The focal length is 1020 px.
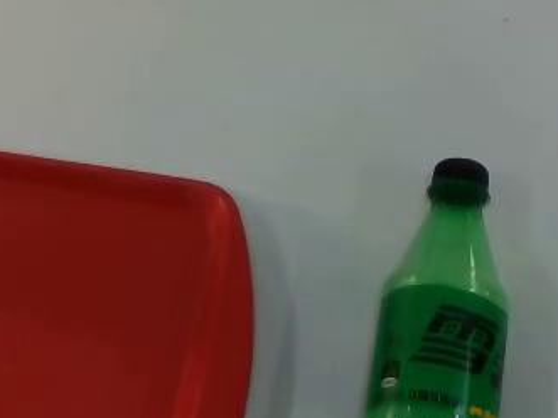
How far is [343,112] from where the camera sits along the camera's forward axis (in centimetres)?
59.8

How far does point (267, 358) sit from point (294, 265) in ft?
0.181

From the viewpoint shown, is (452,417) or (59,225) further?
(59,225)

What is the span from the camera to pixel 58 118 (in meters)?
0.597

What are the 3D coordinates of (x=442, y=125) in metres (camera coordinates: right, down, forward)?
(0.094, -0.048, 0.593)

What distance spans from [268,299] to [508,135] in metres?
0.170

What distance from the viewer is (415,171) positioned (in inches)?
22.73

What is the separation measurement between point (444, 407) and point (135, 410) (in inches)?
6.08

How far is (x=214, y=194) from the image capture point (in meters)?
0.552

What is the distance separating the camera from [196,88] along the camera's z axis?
1.993 feet

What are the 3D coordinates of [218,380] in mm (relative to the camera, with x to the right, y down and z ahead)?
(-30, 85, 504)

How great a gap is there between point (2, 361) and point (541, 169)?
0.309 metres

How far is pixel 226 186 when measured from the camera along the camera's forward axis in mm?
573

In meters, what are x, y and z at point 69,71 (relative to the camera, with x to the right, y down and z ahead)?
(-0.125, -0.082, 0.615)

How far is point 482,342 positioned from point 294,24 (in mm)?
254

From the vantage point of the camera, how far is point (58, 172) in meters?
0.567

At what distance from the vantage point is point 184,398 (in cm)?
50.6

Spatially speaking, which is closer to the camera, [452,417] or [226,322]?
[452,417]

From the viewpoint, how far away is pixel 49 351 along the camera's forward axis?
1.710 ft

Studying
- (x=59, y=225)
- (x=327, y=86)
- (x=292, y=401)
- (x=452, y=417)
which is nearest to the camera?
(x=452, y=417)

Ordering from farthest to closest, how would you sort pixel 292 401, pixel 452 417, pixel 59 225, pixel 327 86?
pixel 327 86
pixel 59 225
pixel 292 401
pixel 452 417

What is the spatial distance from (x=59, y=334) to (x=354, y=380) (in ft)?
0.502

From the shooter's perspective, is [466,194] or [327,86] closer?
[466,194]
